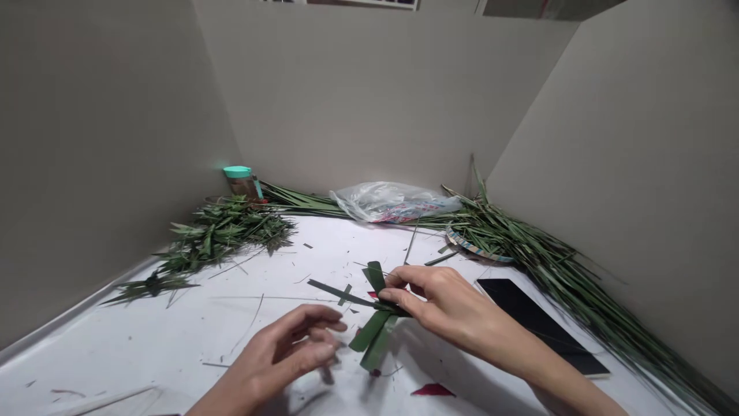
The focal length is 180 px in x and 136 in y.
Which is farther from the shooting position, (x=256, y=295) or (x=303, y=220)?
(x=303, y=220)

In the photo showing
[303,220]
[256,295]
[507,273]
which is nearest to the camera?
[256,295]

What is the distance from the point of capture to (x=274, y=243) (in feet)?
1.381

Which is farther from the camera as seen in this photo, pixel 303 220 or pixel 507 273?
pixel 303 220

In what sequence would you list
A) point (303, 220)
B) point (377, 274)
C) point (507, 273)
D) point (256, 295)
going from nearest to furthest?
1. point (377, 274)
2. point (256, 295)
3. point (507, 273)
4. point (303, 220)

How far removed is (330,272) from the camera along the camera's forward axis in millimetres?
365

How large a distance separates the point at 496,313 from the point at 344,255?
1.010 ft

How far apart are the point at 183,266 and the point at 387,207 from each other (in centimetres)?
48.7

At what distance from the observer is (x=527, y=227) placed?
43.1 centimetres

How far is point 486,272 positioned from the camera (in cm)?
38.9

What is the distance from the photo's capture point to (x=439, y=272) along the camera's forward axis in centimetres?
16.8

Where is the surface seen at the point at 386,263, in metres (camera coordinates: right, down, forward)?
(0.056, 0.160, 0.392)

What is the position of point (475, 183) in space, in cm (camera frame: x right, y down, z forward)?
(38.2, -10.9, 60.7)

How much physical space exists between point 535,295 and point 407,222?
31.5cm

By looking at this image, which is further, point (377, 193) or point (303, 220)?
point (303, 220)

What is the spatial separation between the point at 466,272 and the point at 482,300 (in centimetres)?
27.7

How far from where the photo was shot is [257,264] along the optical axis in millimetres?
377

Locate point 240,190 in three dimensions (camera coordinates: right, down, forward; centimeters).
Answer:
(-35.2, -6.6, 53.6)

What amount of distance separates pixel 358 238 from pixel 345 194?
0.572 feet

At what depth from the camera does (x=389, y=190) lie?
50.0 centimetres

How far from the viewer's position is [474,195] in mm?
624

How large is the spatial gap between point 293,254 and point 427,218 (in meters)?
0.393

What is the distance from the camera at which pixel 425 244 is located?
465mm
